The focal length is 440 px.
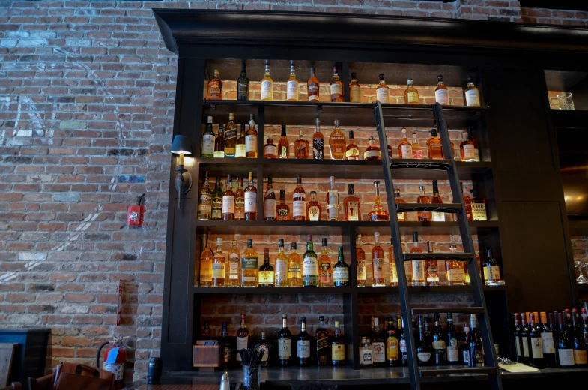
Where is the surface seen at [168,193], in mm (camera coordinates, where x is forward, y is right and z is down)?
(2854, -807, -12)

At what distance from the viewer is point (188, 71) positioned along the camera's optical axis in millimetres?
3018

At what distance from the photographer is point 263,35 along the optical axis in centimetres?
302

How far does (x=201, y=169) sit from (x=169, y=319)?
0.97 m

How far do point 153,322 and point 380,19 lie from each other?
8.26 ft

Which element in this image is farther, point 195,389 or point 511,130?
point 511,130

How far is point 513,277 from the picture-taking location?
114 inches

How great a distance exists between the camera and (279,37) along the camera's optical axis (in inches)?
119

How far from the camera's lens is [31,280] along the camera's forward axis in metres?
3.08

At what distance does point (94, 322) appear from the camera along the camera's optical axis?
3029 millimetres

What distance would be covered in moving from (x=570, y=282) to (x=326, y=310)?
64.4 inches

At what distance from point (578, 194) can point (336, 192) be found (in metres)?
1.86

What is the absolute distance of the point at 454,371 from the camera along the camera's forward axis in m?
1.92

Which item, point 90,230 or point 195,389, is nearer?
point 195,389

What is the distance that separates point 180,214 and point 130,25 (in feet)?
5.70

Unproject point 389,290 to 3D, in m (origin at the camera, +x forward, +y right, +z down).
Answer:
(2.76, 0.60, 0.60)

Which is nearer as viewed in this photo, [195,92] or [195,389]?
[195,389]

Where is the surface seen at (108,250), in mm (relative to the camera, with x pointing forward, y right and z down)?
(3143, -1320, 397)

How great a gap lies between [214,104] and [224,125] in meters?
0.28

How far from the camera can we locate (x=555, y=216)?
304cm

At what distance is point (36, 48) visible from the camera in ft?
11.4
